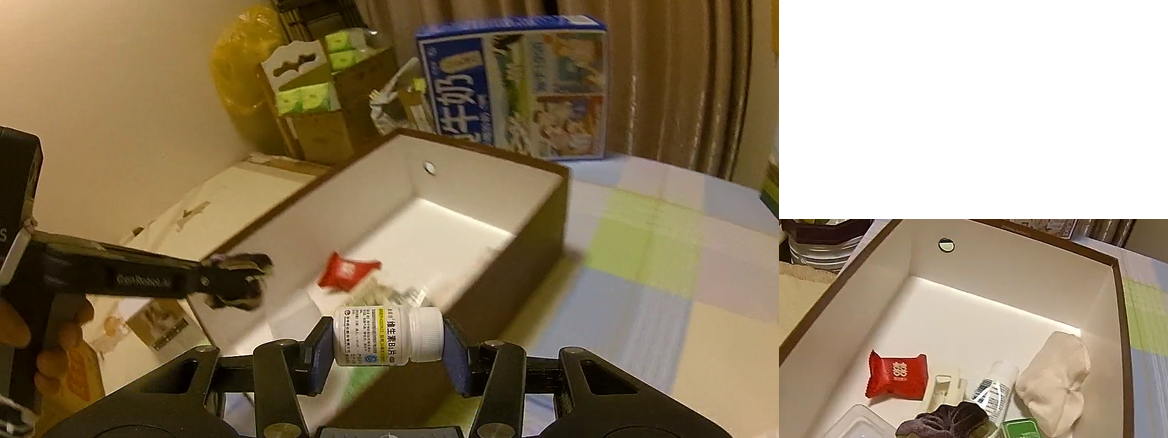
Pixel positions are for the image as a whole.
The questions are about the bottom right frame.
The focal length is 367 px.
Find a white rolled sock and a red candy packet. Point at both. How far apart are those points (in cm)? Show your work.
White rolled sock: pixel (1056, 381), depth ≈ 32.9 cm
Red candy packet: pixel (894, 374), depth ≈ 34.0 cm
Difference across the image ≈ 15.0 cm
Depth difference = 34.0 − 32.9 = 1.1 cm
Straight-line distance = √(difference across the image² + depth difference²) = √(15.0² + 1.1²) = 15.0 cm
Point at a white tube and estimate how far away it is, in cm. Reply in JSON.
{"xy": [993, 388], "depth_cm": 35.4}
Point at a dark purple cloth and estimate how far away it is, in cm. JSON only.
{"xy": [945, 434], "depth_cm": 13.7}
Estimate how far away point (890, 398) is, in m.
0.353
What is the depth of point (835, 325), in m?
0.303
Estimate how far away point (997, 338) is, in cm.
42.7
